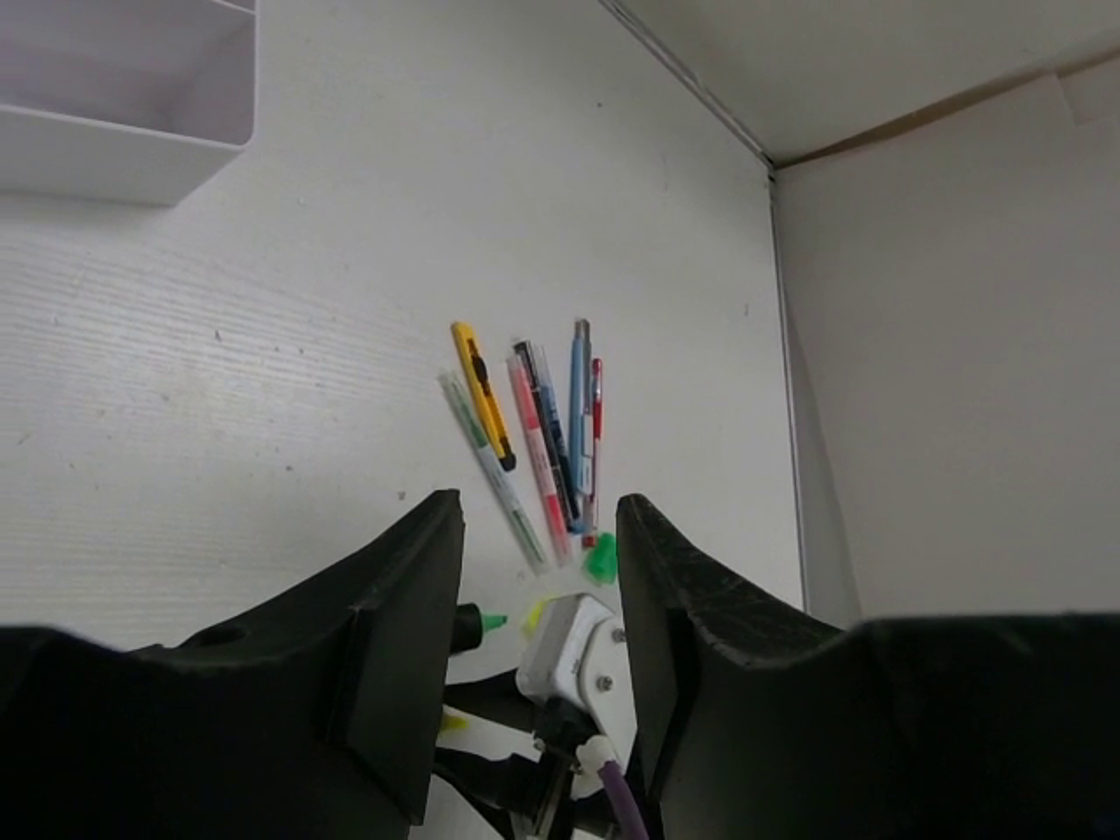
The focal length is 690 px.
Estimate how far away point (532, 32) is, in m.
0.562
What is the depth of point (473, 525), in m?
0.438
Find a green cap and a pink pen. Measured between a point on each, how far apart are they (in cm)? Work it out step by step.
Green cap: pixel (601, 564), depth ≈ 51.3 cm
Pink pen: pixel (522, 392), depth ≈ 48.2 cm
Offset across the image ≈ 13.9 cm
Depth offset = 51.3 − 48.2 = 3.1 cm
Straight-line distance = √(offset across the image² + depth offset²) = √(13.9² + 3.1²) = 14.2 cm
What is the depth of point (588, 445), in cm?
52.2
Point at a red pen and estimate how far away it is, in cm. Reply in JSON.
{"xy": [597, 366], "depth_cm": 55.1}
